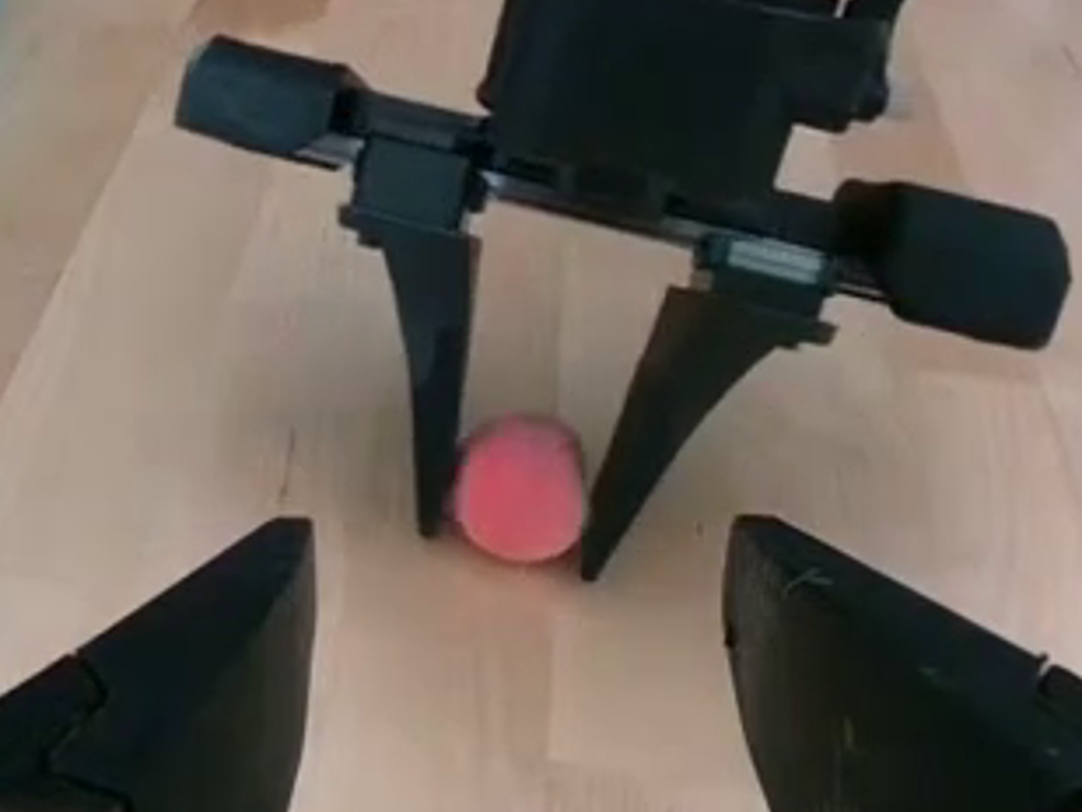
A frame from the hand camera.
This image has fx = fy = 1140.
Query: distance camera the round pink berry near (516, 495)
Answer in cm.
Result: Around 25.6 centimeters
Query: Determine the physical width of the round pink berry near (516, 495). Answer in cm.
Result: Around 2.9 centimeters
